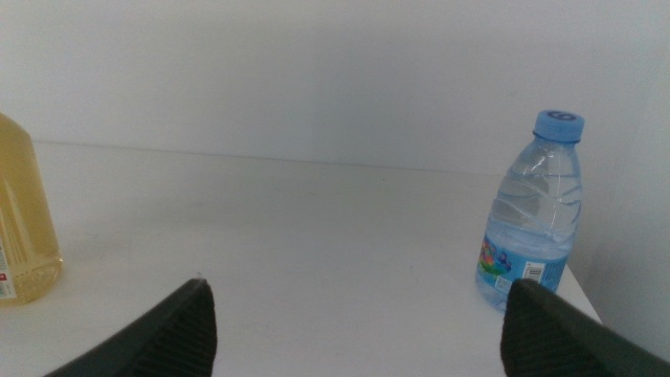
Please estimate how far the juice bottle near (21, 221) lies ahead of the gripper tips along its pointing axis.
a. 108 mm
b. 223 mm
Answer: b
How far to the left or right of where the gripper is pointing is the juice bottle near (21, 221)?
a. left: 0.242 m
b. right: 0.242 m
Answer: a
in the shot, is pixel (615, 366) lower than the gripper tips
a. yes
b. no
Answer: a
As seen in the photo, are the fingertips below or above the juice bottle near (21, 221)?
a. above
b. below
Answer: b
